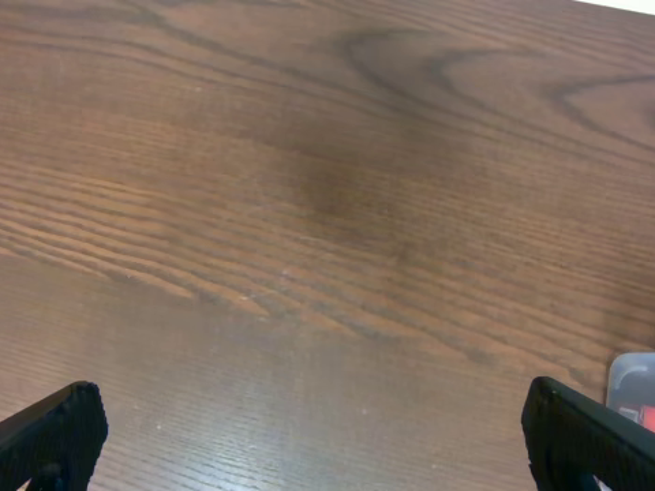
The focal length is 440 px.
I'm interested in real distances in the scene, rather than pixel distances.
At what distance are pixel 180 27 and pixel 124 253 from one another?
218 millimetres

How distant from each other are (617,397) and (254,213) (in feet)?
1.04

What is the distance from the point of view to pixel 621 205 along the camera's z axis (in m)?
0.39

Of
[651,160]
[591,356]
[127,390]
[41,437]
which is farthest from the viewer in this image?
[651,160]

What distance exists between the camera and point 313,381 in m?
0.34

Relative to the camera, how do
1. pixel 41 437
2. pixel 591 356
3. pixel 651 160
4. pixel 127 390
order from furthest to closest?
pixel 651 160 > pixel 591 356 > pixel 127 390 > pixel 41 437

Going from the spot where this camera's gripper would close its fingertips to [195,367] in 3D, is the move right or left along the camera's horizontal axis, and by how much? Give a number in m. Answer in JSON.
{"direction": "left", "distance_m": 0.098}

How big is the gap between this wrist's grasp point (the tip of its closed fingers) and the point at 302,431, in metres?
0.27

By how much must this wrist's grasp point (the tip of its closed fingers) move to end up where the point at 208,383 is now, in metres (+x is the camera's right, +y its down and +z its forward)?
(-0.087, 0.074, 0.246)

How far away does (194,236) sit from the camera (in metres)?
0.36

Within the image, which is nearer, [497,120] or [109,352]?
[109,352]

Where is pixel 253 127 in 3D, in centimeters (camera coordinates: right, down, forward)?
(-6.6, -10.4, 38.8)

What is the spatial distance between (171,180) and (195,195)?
0.03 metres

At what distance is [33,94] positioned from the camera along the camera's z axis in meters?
0.39

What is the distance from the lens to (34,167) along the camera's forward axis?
0.37m

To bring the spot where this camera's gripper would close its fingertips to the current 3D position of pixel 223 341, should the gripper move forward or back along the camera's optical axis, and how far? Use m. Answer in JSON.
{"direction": "forward", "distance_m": 0.253}

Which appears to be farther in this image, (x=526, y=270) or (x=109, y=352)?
(x=526, y=270)

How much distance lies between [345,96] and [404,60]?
65 mm

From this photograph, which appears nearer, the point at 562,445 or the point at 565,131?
the point at 562,445

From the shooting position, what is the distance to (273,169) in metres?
0.38

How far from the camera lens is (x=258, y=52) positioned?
404mm

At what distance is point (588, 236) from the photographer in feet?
1.25

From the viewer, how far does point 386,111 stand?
39.7 cm

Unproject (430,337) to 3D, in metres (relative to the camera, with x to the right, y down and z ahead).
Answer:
(0.081, 0.073, 0.357)

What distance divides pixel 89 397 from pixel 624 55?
503mm

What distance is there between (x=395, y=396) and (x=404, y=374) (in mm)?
18

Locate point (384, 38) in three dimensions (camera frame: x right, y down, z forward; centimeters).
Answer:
(5.2, -19.1, 41.2)
